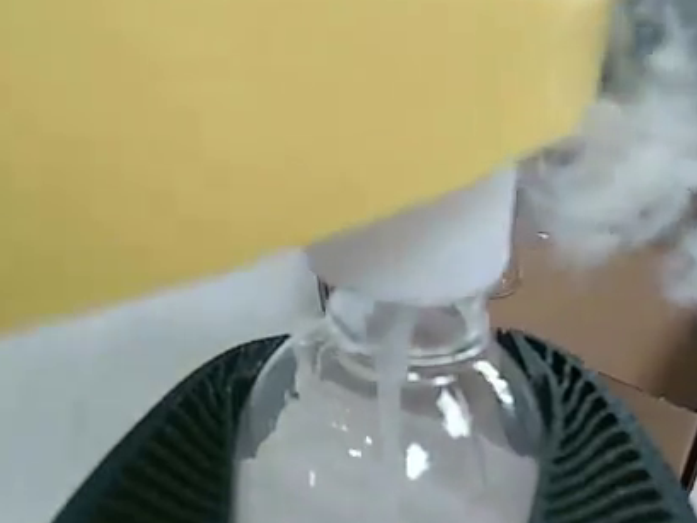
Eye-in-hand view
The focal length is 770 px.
Tell me the distance from the camera to the spot at 379,459.
[1] 10.9 cm [2] 6.8 cm [3] 4.2 cm

1

Along the viewing direction, how far away is the spot at 529,264?
[1] 18.1 cm [2] 71.7 cm [3] 36.0 cm

3

What's the distance to the spot at 36,419 from the camera position?
[1] 31.5 cm [2] 9.1 cm [3] 4.9 cm [4] 16.9 cm

1

Looking at this photo, would you say the spot at 563,292 is nearer to the camera than the spot at 196,445?
[1] Yes [2] No

2

how far the spot at 563,292 from the spot at 472,448
[1] 24.9 cm [2] 46.7 cm

1

How far off is the spot at 472,448 from whoever took this picture?
[1] 10.8 cm [2] 18.3 cm [3] 31.1 cm

1

